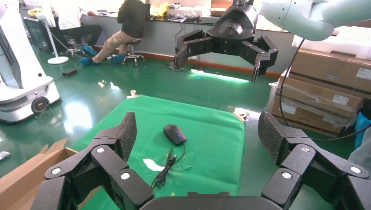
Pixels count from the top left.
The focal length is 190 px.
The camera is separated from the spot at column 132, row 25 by 270.7 cm.
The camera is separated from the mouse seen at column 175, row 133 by 70.9 cm.
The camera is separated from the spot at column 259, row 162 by 156.5 cm.
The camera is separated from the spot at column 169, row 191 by 54.5 cm.
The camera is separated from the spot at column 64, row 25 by 318.9 cm.
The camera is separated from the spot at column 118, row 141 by 11.8 cm.
